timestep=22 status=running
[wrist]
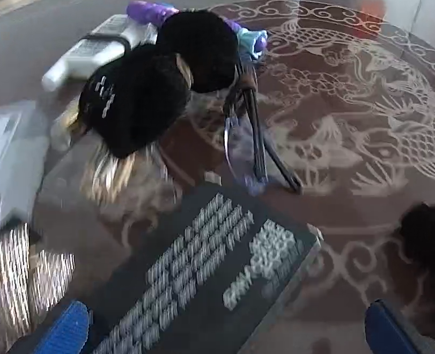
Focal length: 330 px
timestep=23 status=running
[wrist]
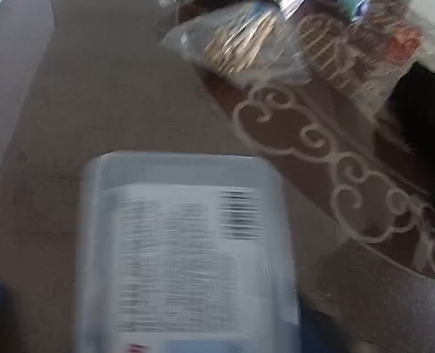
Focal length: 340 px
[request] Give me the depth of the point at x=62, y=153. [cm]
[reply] Approximately 13.1 cm.
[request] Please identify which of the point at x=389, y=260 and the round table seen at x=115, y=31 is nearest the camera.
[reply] The point at x=389, y=260 sits closer.
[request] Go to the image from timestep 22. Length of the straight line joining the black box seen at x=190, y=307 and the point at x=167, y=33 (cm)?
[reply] approx 15.8 cm
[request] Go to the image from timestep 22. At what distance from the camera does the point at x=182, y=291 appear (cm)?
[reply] 11.7 cm, roughly.
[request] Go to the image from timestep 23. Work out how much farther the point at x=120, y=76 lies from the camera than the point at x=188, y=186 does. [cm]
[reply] 6.2 cm, approximately.
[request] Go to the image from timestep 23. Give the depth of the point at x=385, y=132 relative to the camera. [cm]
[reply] Looks like 18.3 cm.
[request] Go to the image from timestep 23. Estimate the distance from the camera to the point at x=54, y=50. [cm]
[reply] Somewhere near 16.2 cm.
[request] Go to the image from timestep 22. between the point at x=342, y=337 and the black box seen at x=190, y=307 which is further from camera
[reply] My answer is the point at x=342, y=337.
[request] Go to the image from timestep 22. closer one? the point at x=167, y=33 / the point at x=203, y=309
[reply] The nearer one is the point at x=203, y=309.
